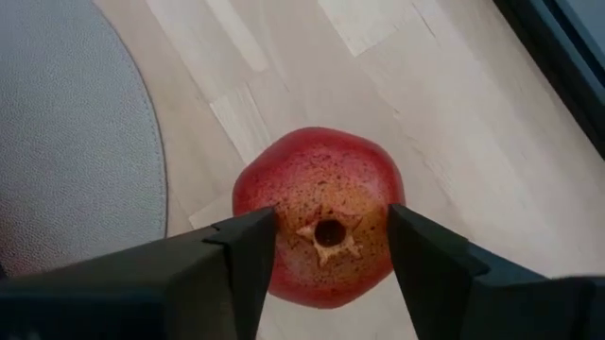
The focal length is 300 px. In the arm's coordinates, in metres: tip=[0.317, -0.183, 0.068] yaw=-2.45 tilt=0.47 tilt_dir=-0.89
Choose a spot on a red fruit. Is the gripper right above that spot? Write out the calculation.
Red fruit: at (319, 216)
Spot straight below the gripper: (331, 218)
Gap right in the image: about -0.005 m
Gap up in the image: about 0.002 m
Image right, in the arm's axes = (cos(yaw), sin(yaw)) = (cos(-2.45), sin(-2.45)) = (-0.770, -0.638)
Image up, in the arm's axes = (-sin(yaw), cos(yaw)) = (0.638, -0.770)
Move = gap right * image right + gap up * image up = -0.005 * (-0.770, -0.638) + 0.002 * (0.638, -0.770) = (0.005, 0.002) m
New position = tip + move = (0.317, -0.183) + (0.005, 0.002) = (0.322, -0.181) m
Length of the move = sqrt(0.005^2 + 0.002^2) = 0.005 m
Lined up (within 0.02 m)? 0.005 < 0.02, so yes
